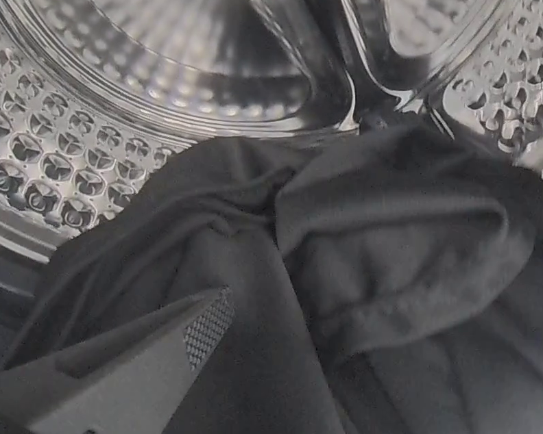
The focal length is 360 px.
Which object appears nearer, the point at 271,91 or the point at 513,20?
the point at 513,20

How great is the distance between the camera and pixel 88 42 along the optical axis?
285 millimetres

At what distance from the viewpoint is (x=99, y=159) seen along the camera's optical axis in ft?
0.961

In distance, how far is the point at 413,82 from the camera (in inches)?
12.94

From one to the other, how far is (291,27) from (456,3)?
16.5 centimetres

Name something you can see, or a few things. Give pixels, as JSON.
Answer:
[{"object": "cloth", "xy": [394, 353]}]

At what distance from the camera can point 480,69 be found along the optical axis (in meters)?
0.264

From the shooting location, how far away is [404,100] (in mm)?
338

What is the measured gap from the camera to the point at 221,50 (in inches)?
12.01

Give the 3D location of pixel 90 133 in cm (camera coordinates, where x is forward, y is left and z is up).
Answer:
(29.9, 15.6, 6.1)

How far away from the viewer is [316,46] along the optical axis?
0.987 feet

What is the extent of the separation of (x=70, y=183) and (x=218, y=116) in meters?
0.153

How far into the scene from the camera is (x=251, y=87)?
33.6 centimetres

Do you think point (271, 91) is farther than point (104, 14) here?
Yes

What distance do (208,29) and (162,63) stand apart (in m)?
0.055

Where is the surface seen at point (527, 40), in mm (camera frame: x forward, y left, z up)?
(212, -204, 138)

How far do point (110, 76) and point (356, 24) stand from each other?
0.229m
